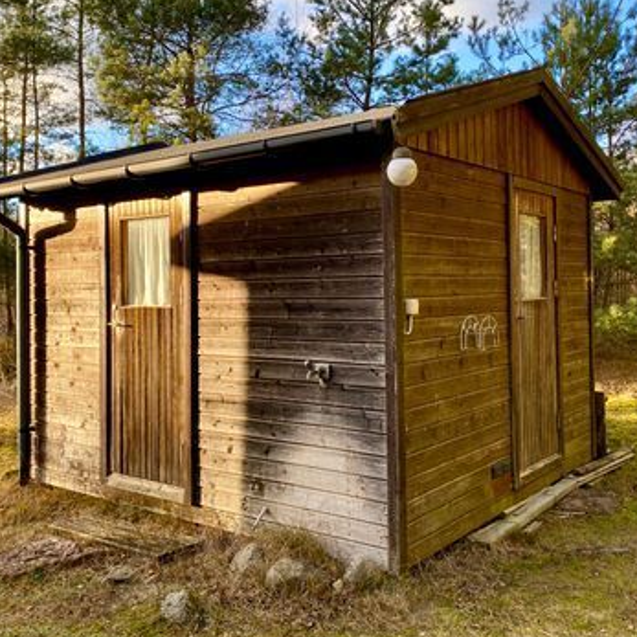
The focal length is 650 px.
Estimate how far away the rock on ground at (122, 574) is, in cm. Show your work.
Endpoints: (105, 575), (136, 575)
Real size ≈ 17.9 cm
Apparent size = 136 - 105 = 31 px
Depth = focal length · real size / apparent size = 650 · 17.9 / 31 = 375.3 cm
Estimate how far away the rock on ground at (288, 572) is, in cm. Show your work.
Endpoints: (265, 581), (312, 569)
Real size ≈ 26.2 cm
Apparent size = √((312 - 265)² + (581 - 569)²) = 49 px
Depth = focal length · real size / apparent size = 650 · 26.2 / 49 = 347.6 cm
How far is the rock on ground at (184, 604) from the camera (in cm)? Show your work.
Endpoints: (159, 612), (203, 612)
Real size ≈ 22.6 cm
Apparent size = 203 - 159 = 44 px
Depth = focal length · real size / apparent size = 650 · 22.6 / 44 = 333.9 cm
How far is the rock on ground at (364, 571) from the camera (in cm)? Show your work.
Endpoints: (342, 580), (385, 569)
Real size ≈ 24.2 cm
Apparent size = √((385 - 342)² + (580 - 569)²) = 44 px
Depth = focal length · real size / apparent size = 650 · 24.2 / 44 = 357.5 cm
